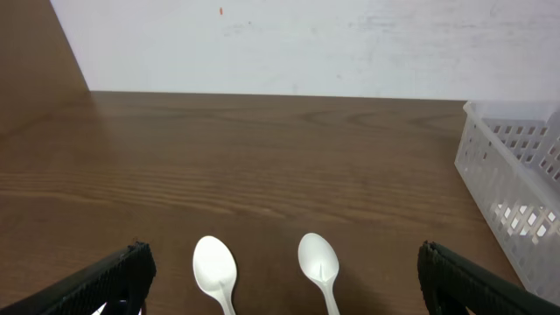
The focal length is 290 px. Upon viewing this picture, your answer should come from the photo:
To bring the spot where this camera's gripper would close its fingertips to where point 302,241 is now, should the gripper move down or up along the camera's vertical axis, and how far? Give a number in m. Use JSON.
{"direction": "down", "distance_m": 0.054}

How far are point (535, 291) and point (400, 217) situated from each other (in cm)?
12.5

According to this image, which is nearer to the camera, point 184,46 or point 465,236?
point 465,236

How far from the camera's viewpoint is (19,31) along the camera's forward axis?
0.515m

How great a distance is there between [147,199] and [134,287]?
0.297 metres

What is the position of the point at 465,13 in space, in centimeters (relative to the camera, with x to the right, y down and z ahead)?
(30.8, -24.3, 47.4)

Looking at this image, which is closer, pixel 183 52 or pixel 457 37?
pixel 457 37

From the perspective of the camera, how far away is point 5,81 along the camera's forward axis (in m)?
0.501

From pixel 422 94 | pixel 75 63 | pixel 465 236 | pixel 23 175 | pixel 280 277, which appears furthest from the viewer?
pixel 75 63

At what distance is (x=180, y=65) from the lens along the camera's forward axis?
1.959 ft

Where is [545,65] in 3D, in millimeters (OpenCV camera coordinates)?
(475, -167, 508)

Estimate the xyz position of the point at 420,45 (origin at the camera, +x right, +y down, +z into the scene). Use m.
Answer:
(0.250, -0.204, 0.511)

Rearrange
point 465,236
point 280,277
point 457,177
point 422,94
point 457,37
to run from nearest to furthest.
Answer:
point 280,277, point 465,236, point 457,177, point 457,37, point 422,94

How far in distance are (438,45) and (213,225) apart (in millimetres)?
492

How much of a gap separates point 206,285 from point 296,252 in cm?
9.1

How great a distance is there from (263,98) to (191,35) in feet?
0.614

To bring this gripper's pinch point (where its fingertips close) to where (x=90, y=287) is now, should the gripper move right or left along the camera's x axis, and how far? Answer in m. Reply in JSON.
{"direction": "left", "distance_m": 0.045}

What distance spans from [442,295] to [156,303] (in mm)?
244

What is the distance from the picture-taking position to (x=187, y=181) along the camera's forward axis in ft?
1.256

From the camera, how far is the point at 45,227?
1.057 ft

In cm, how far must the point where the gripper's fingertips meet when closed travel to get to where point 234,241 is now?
21.7

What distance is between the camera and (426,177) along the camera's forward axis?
14.88 inches

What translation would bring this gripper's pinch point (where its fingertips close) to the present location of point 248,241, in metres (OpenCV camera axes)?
(-0.035, 0.055, 0.204)

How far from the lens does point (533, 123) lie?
1.144ft

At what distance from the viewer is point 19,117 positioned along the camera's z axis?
1.736ft

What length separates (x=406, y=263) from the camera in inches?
10.72

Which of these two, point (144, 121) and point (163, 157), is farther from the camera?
point (144, 121)
